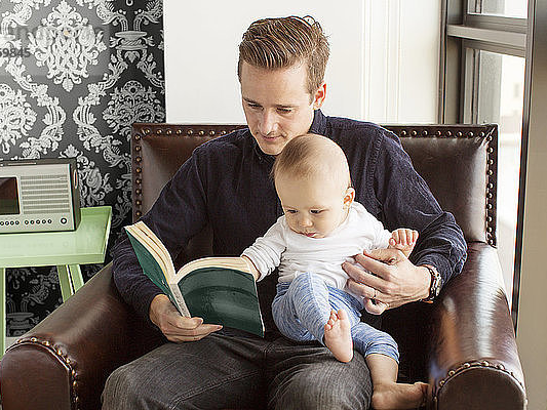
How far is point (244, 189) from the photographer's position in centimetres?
178

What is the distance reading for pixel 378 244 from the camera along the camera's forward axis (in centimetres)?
164

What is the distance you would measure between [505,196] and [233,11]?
3.17 feet

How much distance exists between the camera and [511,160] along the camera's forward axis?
7.11 feet

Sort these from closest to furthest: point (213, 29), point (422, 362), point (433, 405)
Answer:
1. point (433, 405)
2. point (422, 362)
3. point (213, 29)

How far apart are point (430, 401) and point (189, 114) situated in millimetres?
1335

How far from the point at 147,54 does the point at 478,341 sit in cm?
161

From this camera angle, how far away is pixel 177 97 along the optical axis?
241cm

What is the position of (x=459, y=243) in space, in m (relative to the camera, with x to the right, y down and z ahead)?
(0.40, 0.08, 1.69)

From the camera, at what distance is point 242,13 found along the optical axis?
2.37m

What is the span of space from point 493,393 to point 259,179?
0.72 metres

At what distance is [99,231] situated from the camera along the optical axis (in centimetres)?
237

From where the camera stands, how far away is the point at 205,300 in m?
1.52

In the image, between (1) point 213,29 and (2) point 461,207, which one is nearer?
(2) point 461,207

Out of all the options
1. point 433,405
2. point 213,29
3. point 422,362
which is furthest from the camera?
point 213,29

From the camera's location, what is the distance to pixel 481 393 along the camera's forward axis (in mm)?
1296

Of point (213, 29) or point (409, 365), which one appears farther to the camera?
point (213, 29)

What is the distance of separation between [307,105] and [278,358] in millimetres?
534

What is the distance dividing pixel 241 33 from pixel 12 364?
1.30 meters

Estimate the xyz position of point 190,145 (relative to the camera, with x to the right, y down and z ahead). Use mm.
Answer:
(-213, -154, 2011)

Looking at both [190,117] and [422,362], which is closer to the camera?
[422,362]

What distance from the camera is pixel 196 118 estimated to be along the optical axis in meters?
2.42

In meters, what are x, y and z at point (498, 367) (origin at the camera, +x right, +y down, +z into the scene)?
(0.37, 0.27, 1.29)
